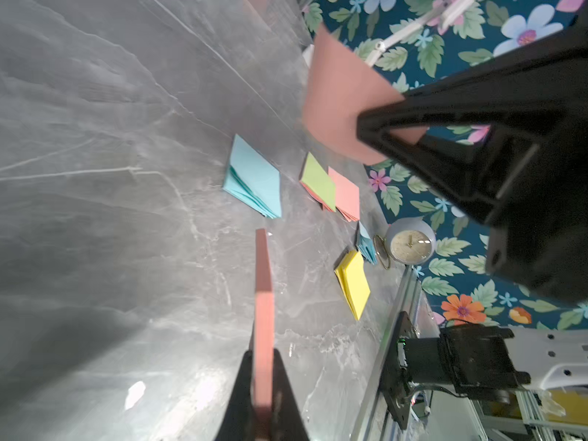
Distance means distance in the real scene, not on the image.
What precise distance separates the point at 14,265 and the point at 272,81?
15.07 inches

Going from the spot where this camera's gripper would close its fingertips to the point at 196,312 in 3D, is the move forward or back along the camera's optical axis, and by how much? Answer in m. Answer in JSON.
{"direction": "forward", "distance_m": 0.084}

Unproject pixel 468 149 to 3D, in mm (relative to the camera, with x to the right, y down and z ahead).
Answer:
(85, -33, 134)

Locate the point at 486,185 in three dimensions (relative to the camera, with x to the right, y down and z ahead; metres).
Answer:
(0.085, -0.015, 0.121)

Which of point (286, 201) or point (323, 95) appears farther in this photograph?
point (286, 201)

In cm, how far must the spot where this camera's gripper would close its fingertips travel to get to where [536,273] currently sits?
10.9

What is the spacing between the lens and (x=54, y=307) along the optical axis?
0.116 meters

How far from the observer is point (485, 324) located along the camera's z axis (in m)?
0.681

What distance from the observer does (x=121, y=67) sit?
0.621ft

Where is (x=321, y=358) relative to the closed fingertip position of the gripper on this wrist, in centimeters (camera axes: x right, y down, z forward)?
(4.0, 9.3, 18.3)

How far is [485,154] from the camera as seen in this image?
4.69 inches

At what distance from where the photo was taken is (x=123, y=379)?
0.131 meters

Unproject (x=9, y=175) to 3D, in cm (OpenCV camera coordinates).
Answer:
(-15.5, -2.3, 11.7)

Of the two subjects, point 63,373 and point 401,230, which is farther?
point 401,230

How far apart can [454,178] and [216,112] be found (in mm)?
233

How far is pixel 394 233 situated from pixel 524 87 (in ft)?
1.481

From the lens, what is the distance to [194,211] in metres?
0.204

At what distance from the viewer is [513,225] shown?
0.354 feet

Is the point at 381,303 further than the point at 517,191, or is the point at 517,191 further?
the point at 381,303

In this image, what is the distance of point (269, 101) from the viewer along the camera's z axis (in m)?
0.367

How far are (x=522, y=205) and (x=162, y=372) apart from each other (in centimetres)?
20.3

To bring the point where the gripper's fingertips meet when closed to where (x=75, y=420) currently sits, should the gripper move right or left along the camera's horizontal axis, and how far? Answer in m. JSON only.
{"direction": "left", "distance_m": 0.099}

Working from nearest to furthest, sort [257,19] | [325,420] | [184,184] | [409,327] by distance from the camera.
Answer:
1. [184,184]
2. [325,420]
3. [257,19]
4. [409,327]

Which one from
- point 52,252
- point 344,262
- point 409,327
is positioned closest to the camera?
point 52,252

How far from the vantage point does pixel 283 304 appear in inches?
10.08

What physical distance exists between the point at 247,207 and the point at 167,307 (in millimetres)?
124

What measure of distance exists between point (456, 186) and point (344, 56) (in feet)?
0.265
